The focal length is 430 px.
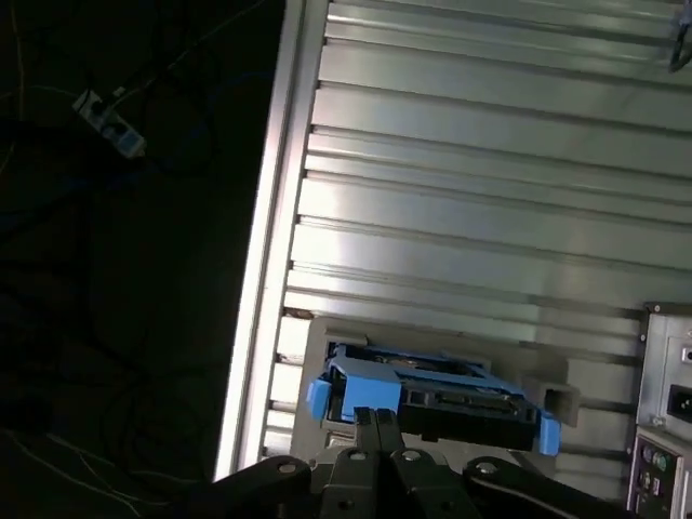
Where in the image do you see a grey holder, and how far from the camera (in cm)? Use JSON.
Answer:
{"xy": [433, 345], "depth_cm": 35.5}

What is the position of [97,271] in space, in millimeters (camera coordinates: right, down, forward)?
(-699, 19, 1194)

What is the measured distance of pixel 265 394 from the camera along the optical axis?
1.180ft

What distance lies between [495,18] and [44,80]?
4.373 feet

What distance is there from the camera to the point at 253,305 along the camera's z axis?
36.3 centimetres

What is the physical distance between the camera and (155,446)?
118.6cm

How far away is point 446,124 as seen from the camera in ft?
1.21

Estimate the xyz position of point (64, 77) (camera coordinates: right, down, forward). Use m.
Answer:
(-0.805, -0.537, 1.207)

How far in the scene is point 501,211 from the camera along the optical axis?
1.196ft

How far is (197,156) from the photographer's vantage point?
1.21 metres

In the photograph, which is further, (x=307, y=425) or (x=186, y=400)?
(x=186, y=400)

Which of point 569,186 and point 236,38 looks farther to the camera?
point 236,38

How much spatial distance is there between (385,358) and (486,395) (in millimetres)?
100

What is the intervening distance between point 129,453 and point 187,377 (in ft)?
0.89

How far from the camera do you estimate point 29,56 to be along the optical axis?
1.21 metres

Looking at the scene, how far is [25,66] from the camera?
3.964ft

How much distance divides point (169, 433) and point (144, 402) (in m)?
0.11

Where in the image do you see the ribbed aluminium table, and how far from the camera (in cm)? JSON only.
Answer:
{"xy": [487, 196], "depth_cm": 36.5}
